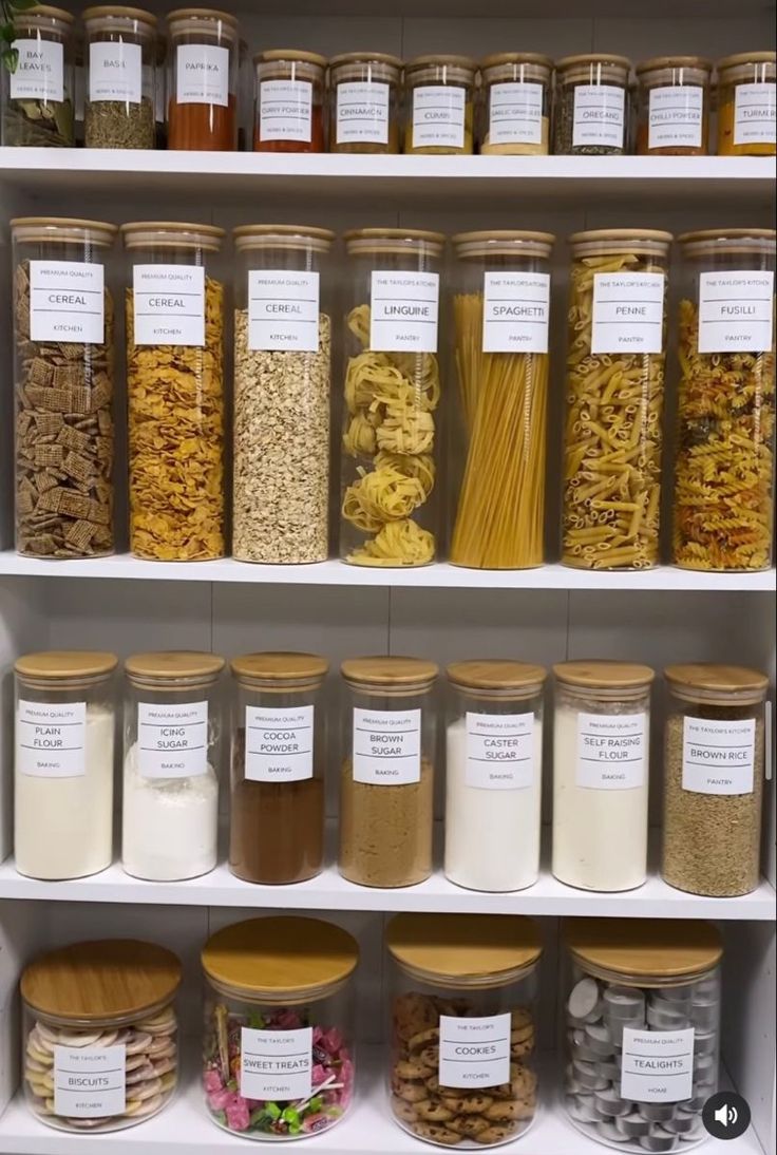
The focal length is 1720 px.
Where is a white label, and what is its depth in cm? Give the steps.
Location: (611, 751)
Opposite edges: (603, 789), (619, 714)
Apparent span = √((619 - 603)² + (789 - 714)²) = 77 px
True span ≈ 7.1 cm
Distance = focal length × true span / apparent span = 1720 × 7.1 / 77 = 158.6 cm
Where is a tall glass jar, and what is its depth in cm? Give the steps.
Location: (63, 385)
Opposite edges: (61, 218), (65, 556)
Apparent span = √((65 - 61)² + (556 - 218)²) = 338 px
True span ≈ 31.1 cm
Distance = focal length × true span / apparent span = 1720 × 31.1 / 338 = 158.3 cm
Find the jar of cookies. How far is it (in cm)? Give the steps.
Location: (465, 1027)
Opposite edges: (461, 916), (465, 1150)
Apparent span = √((465 - 461)² + (1150 - 916)²) = 234 px
True span ≈ 21.9 cm
Distance = focal length × true span / apparent span = 1720 × 21.9 / 234 = 161.0 cm
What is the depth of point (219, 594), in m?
1.805
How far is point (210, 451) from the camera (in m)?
1.596
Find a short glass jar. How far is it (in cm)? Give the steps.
Location: (279, 767)
Opposite edges: (276, 883), (281, 654)
Apparent span = √((281 - 276)² + (883 - 654)²) = 229 px
True span ≈ 21.5 cm
Distance = focal length × true span / apparent span = 1720 × 21.5 / 229 = 161.5 cm
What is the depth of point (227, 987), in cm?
161.5
